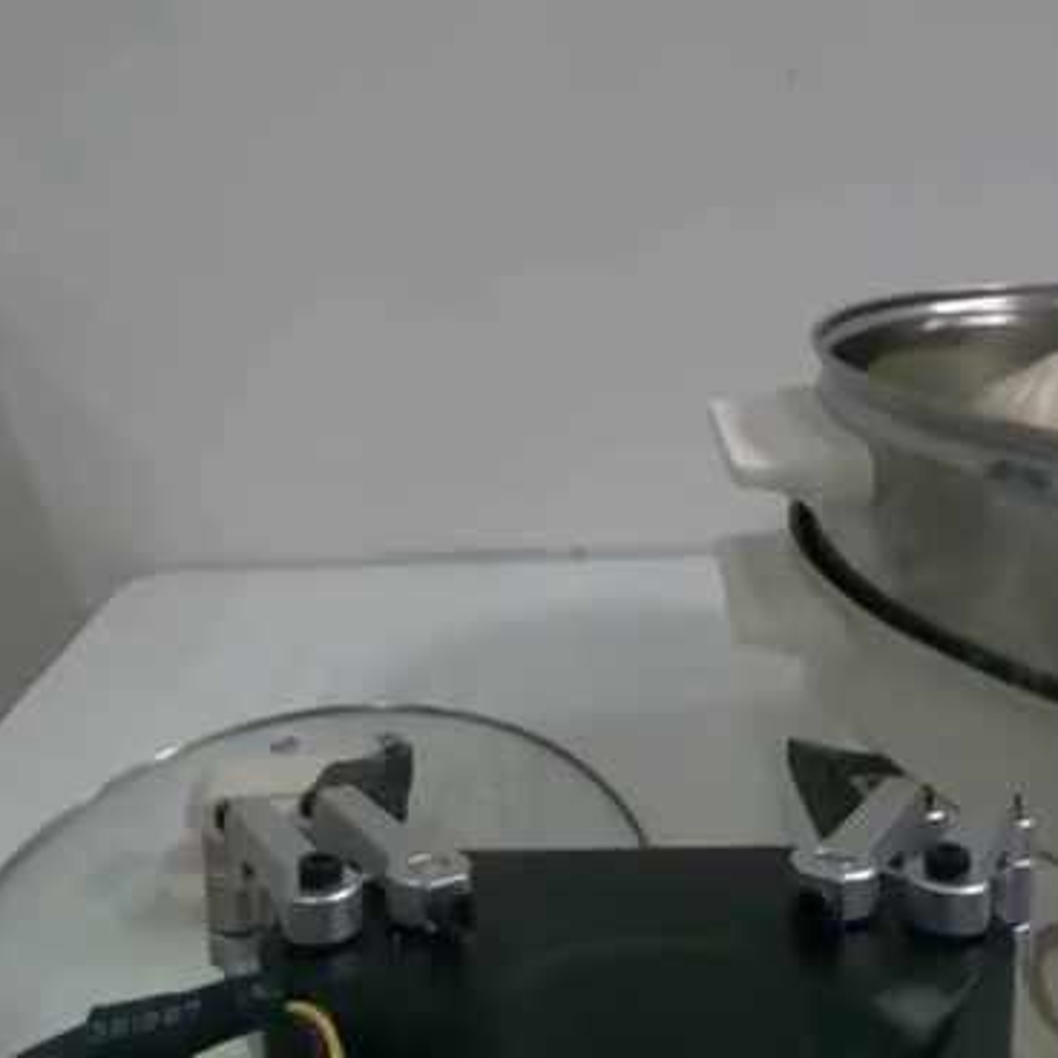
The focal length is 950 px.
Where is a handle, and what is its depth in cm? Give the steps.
Position in the image: (792, 452)
Endpoints: (721, 457), (861, 440)
Apparent span = sqrt((861 - 721)^2 + (457 - 440)^2) = 141 px
Real span ≈ 4.5 cm
Depth = focal length * real span / apparent span = 950 * 4.5 / 141 = 30.3 cm
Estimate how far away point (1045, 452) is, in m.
0.241
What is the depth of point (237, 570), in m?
0.704
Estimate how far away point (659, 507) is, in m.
0.695
